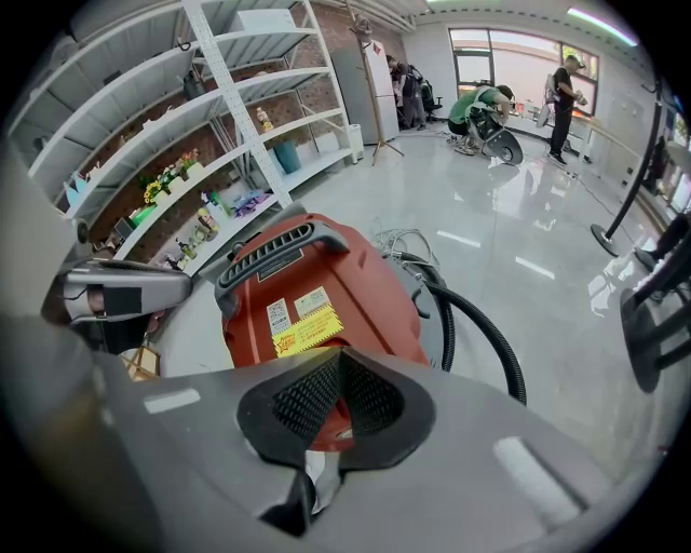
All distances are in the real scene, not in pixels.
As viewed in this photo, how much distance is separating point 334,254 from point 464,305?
44.5 cm

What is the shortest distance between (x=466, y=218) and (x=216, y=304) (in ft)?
4.858

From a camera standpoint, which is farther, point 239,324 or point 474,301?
point 474,301

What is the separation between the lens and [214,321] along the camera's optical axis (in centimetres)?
74.5

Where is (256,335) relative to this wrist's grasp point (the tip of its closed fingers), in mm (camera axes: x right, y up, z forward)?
(-74, -2, 27)

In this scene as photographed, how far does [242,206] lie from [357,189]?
86.9cm

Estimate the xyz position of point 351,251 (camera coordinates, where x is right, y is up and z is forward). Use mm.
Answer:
(7, 24, 166)

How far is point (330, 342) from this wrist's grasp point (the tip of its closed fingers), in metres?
0.021

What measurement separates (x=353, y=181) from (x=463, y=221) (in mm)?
948

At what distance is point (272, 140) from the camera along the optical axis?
136.5 centimetres

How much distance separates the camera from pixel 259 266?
0.450 ft

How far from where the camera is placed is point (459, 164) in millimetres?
1104

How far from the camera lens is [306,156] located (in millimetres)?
1719

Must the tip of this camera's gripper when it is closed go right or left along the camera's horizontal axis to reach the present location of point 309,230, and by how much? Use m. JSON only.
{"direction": "left", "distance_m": 0.024}

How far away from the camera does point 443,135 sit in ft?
5.956

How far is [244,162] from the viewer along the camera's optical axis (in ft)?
3.724

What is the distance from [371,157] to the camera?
1.631 meters

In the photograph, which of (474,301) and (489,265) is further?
(489,265)

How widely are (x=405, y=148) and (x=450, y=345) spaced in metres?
2.182

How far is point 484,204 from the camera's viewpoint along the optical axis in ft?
2.421

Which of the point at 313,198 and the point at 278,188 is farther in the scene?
the point at 313,198

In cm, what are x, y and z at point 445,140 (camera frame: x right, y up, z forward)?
(134.9, 179.9, 161.5)

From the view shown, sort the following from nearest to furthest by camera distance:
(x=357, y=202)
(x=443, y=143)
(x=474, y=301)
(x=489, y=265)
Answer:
(x=474, y=301), (x=489, y=265), (x=357, y=202), (x=443, y=143)

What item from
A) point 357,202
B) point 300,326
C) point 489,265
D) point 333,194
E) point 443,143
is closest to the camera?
point 300,326

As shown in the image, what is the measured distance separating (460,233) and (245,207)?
133.2 centimetres

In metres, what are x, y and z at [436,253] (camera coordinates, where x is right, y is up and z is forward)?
(0.391, 0.092, 0.637)

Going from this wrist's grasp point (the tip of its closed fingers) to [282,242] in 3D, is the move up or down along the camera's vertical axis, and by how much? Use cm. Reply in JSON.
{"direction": "up", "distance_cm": 8.3}
